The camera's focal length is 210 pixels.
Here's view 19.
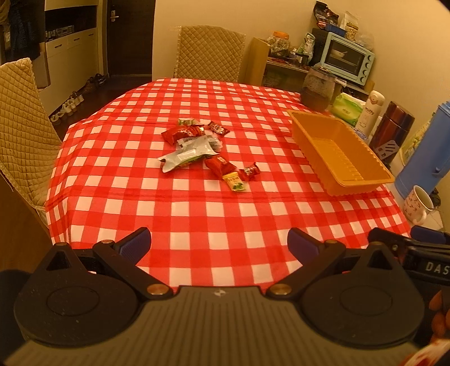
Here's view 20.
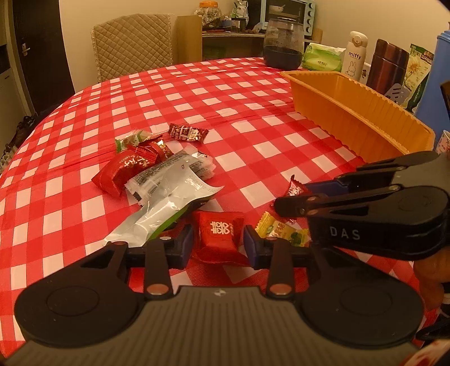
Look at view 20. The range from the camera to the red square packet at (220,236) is 14 cm.
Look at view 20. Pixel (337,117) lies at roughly 26 cm from the camera.
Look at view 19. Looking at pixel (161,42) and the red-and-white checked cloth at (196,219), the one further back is pixel (161,42).
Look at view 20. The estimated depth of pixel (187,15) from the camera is 102 cm.
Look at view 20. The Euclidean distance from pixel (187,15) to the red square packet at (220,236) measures 140 cm.
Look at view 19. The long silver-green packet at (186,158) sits 39 cm from the camera.
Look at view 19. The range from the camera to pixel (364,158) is 46 cm.
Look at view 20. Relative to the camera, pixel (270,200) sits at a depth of 21 cm.
